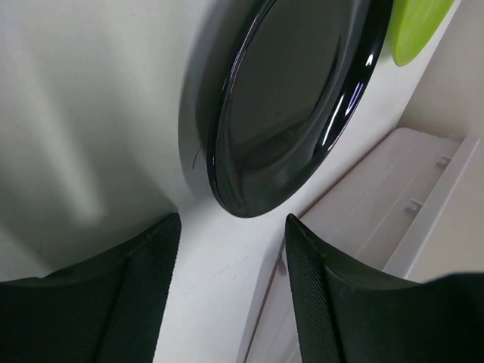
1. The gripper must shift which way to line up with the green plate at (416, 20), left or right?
Right.
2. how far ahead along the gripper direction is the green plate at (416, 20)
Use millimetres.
About 182 millimetres.
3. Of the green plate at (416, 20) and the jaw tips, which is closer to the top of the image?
The green plate at (416, 20).
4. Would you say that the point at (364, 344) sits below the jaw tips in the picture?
Yes.
